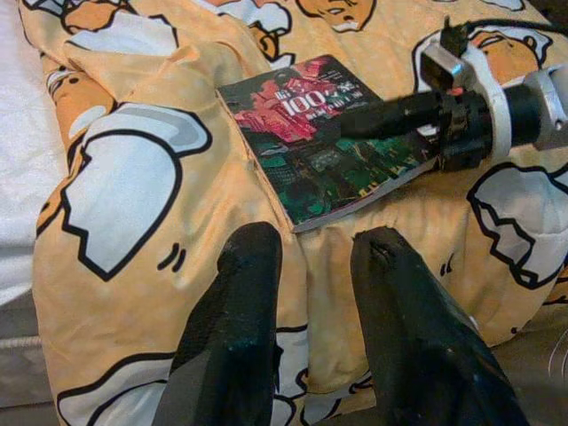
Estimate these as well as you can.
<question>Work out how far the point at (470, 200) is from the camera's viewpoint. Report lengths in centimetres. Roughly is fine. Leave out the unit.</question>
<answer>33</answer>
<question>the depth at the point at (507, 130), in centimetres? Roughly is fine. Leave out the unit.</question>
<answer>26</answer>
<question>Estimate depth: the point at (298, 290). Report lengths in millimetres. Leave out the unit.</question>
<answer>311</answer>
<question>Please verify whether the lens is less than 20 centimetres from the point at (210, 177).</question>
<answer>no</answer>
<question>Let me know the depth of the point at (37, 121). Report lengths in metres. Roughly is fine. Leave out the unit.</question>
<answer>0.40</answer>
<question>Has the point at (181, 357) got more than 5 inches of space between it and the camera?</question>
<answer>no</answer>
